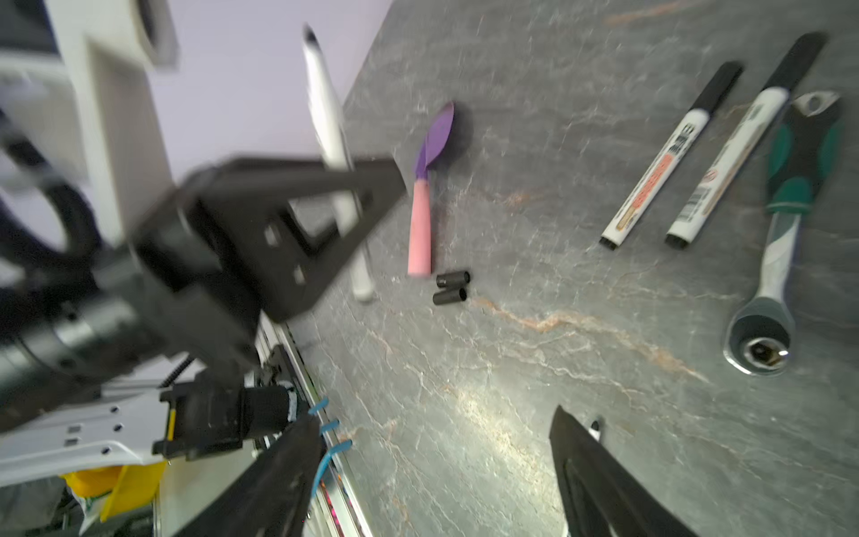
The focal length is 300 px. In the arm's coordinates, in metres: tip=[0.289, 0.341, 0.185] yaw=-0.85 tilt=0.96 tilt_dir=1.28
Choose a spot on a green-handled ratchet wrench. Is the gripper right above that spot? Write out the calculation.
Green-handled ratchet wrench: pixel (759, 338)
Spot straight below the gripper: (571, 392)
Offset right in the picture ≈ 0.102 m
Offset up in the picture ≈ 0.031 m
Picture right, in the arm's axes = (cos(yaw), sin(yaw)) = (cos(-0.85), sin(-0.85)) = (0.660, -0.751)
Picture up, in the arm's axes = (-sin(yaw), cos(yaw)) = (0.751, 0.660)
Move = offset right × picture right + offset up × picture up = 0.102 × (0.660, -0.751) + 0.031 × (0.751, 0.660) = (0.091, -0.056) m
New position = tip + move = (0.289, 0.341) + (0.091, -0.056) = (0.380, 0.285) m
Distance to move = √(0.091² + (-0.056)²) = 0.107 m
Lined up (within 0.02 m)? 0.107 ≥ 0.02, so no
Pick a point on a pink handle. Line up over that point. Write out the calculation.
Pink handle: pixel (418, 239)
Spot straight below the gripper: (571, 392)
Offset right in the picture ≈ -0.134 m
Offset up in the picture ≈ 0.137 m
Picture right, in the arm's axes = (cos(yaw), sin(yaw)) = (cos(-0.85), sin(-0.85)) = (0.660, -0.751)
Picture up, in the arm's axes = (-sin(yaw), cos(yaw)) = (0.751, 0.660)
Move = offset right × picture right + offset up × picture up = -0.134 × (0.660, -0.751) + 0.137 × (0.751, 0.660) = (0.014, 0.191) m
New position = tip + move = (0.289, 0.341) + (0.014, 0.191) = (0.303, 0.532) m
Distance to move = √(0.014² + 0.191²) = 0.192 m
Lined up to begin with (within 0.02 m)? 0.192 ≥ 0.02, so no
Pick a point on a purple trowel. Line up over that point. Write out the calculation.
Purple trowel: pixel (440, 131)
Spot straight below the gripper: (571, 392)
Offset right in the picture ≈ -0.103 m
Offset up in the picture ≈ 0.251 m
Picture right, in the arm's axes = (cos(yaw), sin(yaw)) = (cos(-0.85), sin(-0.85)) = (0.660, -0.751)
Picture up, in the arm's axes = (-sin(yaw), cos(yaw)) = (0.751, 0.660)
Move = offset right × picture right + offset up × picture up = -0.103 × (0.660, -0.751) + 0.251 × (0.751, 0.660) = (0.121, 0.243) m
New position = tip + move = (0.289, 0.341) + (0.121, 0.243) = (0.410, 0.584) m
Distance to move = √(0.121² + 0.243²) = 0.271 m
Lined up to begin with (within 0.02 m)? 0.271 ≥ 0.02, so no
